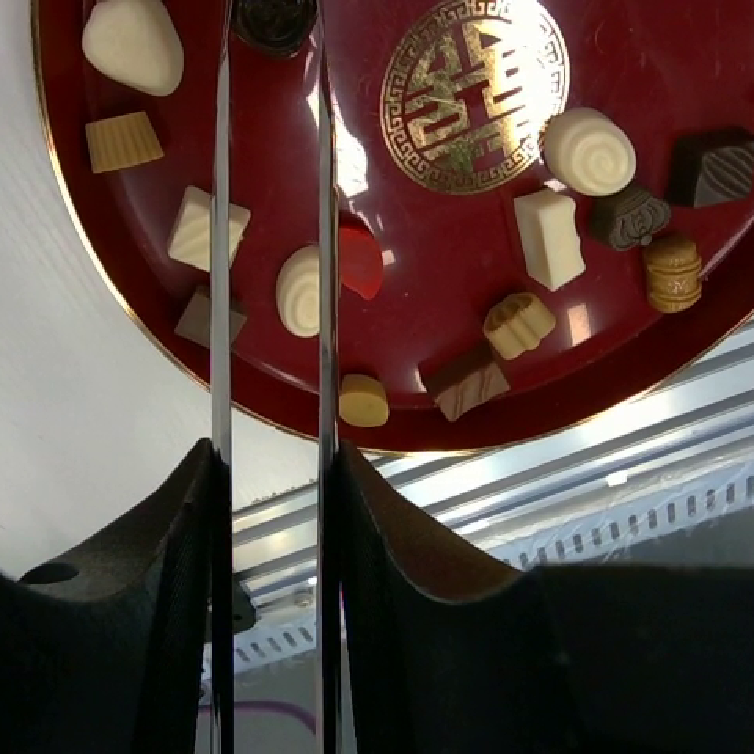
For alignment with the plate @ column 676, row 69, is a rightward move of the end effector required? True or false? true
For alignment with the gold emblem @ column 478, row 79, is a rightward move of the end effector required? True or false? true
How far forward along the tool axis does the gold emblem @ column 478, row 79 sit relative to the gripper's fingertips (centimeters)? 14.4 centimeters
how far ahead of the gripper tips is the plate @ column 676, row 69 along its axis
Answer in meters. 0.149 meters
